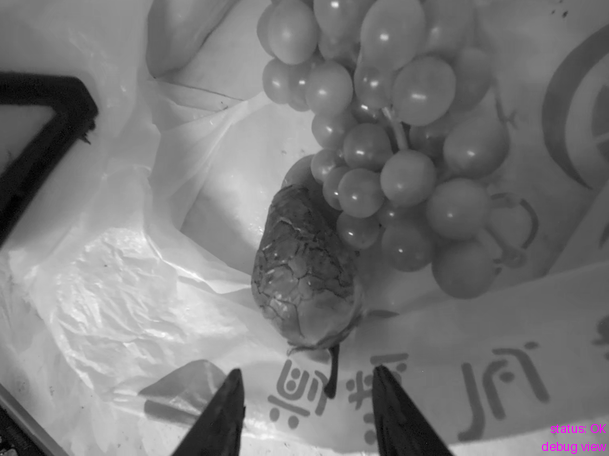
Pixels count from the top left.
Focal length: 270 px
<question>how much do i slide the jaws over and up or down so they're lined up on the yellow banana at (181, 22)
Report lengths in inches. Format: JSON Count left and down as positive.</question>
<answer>{"left_in": 2.7, "down_in": -4.5}</answer>
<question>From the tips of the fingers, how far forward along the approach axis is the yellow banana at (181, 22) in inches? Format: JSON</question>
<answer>{"value_in": 4.7}</answer>
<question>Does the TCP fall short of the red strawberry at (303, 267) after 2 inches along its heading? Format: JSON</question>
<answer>{"value": false}</answer>
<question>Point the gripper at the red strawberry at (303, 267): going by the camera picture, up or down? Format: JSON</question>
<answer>{"value": "up"}</answer>
